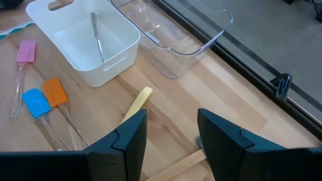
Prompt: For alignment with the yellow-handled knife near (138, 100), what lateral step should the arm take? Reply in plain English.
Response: For the fingers to line up with the yellow-handled knife near (138, 100), the hand should shift 2.2 inches left.

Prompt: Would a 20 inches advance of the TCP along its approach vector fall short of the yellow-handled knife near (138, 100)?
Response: No.

